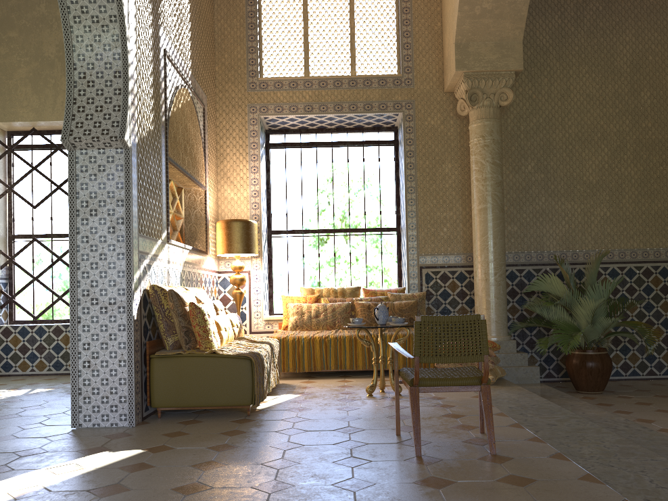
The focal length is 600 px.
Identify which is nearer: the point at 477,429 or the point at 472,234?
the point at 477,429

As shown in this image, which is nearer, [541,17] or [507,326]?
[507,326]

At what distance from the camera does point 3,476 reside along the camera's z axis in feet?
15.6

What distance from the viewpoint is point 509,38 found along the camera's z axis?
1080cm

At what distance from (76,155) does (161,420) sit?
10.4 feet

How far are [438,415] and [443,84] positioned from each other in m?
7.34

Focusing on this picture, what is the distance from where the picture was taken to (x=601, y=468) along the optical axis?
15.0ft

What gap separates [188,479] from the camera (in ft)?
15.0

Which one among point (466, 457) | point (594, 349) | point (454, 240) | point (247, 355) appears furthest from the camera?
point (454, 240)

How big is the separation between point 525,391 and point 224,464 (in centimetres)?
495

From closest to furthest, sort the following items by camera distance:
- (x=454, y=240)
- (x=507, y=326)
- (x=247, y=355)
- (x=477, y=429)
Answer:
(x=477, y=429) → (x=247, y=355) → (x=507, y=326) → (x=454, y=240)

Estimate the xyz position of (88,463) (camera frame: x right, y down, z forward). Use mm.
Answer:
(-2117, 1839, 5095)

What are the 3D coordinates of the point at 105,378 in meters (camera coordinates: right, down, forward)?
(-2.53, 1.41, 6.57)

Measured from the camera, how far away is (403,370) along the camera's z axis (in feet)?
19.0

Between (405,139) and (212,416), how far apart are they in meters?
6.96

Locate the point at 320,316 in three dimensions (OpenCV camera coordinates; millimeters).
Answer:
(-239, 1191, 10815)

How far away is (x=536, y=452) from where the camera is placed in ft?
16.6

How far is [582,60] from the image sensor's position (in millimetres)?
11950

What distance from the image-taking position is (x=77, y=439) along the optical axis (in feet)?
19.8

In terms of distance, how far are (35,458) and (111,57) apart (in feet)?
14.1

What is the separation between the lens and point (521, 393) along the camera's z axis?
8118mm

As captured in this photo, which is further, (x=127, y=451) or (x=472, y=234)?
(x=472, y=234)

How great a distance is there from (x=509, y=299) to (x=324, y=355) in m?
3.94
